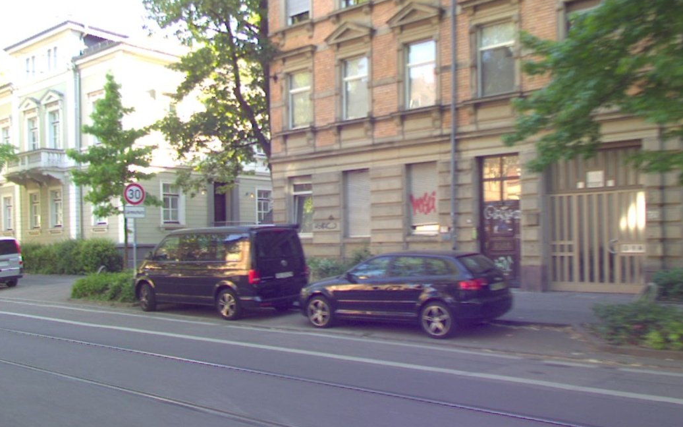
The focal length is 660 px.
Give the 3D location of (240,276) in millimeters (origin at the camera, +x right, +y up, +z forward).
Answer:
(-2150, -1298, 13832)

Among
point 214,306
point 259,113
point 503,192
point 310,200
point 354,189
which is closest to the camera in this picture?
point 214,306

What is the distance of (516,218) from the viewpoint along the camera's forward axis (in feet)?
57.3

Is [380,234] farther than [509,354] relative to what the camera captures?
Yes

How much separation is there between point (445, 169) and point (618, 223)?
474cm

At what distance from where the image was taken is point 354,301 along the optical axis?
11966 millimetres

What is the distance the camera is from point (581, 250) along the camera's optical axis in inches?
647

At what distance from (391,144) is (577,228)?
19.0 ft

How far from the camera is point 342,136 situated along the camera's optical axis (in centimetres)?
2077

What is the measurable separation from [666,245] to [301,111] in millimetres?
12102

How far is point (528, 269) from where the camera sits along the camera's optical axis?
16.9m

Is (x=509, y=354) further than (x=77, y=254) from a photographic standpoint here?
No

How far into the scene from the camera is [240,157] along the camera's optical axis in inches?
1073

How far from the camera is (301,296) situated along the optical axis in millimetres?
13031

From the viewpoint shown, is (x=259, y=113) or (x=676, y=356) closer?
(x=676, y=356)

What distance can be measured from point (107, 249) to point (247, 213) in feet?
27.5

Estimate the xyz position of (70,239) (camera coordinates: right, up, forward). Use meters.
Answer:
(-12.93, -1.20, 30.90)

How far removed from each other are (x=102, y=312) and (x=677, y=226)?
14049 mm

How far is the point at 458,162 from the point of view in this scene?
59.7 ft

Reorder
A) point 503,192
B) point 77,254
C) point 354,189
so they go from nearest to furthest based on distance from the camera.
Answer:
1. point 503,192
2. point 354,189
3. point 77,254

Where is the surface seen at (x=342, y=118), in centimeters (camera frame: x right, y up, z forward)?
(3, 295, 2106)

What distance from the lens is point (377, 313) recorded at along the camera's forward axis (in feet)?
38.6

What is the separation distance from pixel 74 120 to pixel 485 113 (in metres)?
21.3
